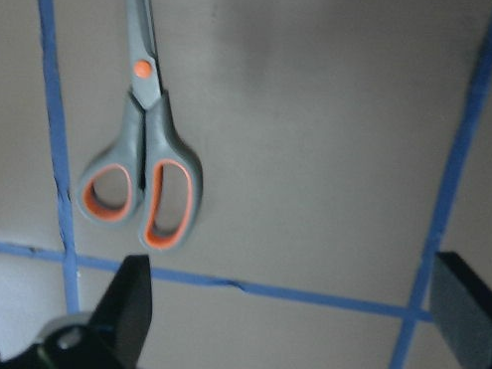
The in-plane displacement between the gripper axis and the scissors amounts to 8 cm left and 4 cm up.
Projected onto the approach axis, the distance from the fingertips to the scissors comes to 13 cm.
